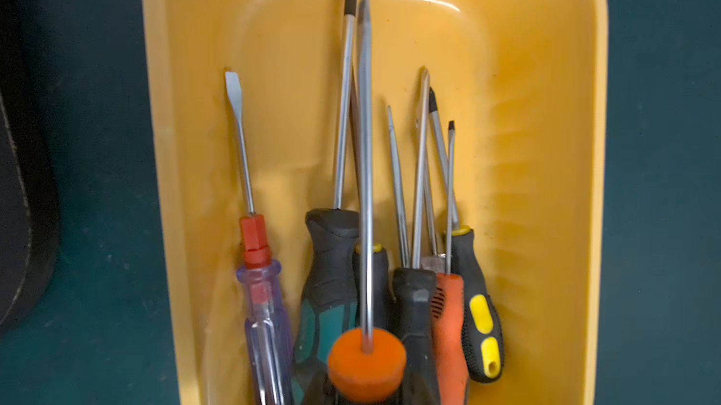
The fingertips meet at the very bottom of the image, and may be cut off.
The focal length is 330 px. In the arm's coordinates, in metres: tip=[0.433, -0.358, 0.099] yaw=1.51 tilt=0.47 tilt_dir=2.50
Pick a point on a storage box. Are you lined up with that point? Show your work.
Storage box: at (563, 178)
Where the gripper would land: (370, 394)
Error right in the picture ≈ 0.095 m
Error up in the picture ≈ 0.059 m
Picture right, in the arm's axes = (cos(yaw), sin(yaw)) = (cos(1.51), sin(1.51)) = (0.061, 0.998)
Picture up, in the arm's axes = (-sin(yaw), cos(yaw)) = (-0.998, 0.061)
Move = error right × picture right + error up × picture up = 0.095 × (0.061, 0.998) + 0.059 × (-0.998, 0.061) = (-0.053, 0.098) m
New position = tip + move = (0.433, -0.358) + (-0.053, 0.098) = (0.380, -0.260) m
Length of the move = √((-0.053)² + 0.098²) = 0.111 m
Lined up (within 0.02 m)? 0.111 ≥ 0.02, so no
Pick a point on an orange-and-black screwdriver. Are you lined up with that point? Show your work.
Orange-and-black screwdriver: at (366, 359)
Where the gripper would land: (370, 394)
Error right in the picture ≈ -0.005 m
Error up in the picture ≈ 0.017 m
Picture right, in the arm's axes = (cos(yaw), sin(yaw)) = (cos(1.51), sin(1.51)) = (0.061, 0.998)
Picture up, in the arm's axes = (-sin(yaw), cos(yaw)) = (-0.998, 0.061)
Move = error right × picture right + error up × picture up = -0.005 × (0.061, 0.998) + 0.017 × (-0.998, 0.061) = (-0.017, -0.004) m
New position = tip + move = (0.433, -0.358) + (-0.017, -0.004) = (0.416, -0.362) m
Length of the move = √((-0.017)² + (-0.004)²) = 0.017 m
Lined up (within 0.02 m)? 0.017 < 0.02, so yes
